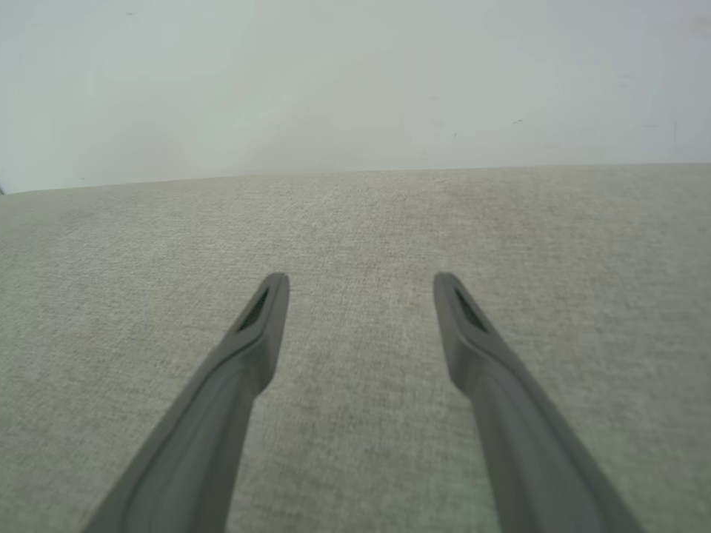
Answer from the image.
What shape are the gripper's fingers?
They are long and tapered, narrowing to rounded tips.
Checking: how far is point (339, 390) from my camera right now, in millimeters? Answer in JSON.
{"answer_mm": 122}
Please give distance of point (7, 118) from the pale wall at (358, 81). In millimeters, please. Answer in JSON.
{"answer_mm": 680}
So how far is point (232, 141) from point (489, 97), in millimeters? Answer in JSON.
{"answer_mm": 358}
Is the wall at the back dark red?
No, it's pale, nearly white.
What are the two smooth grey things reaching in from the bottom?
The gripper's fingers.
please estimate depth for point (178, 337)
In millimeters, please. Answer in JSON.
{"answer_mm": 154}
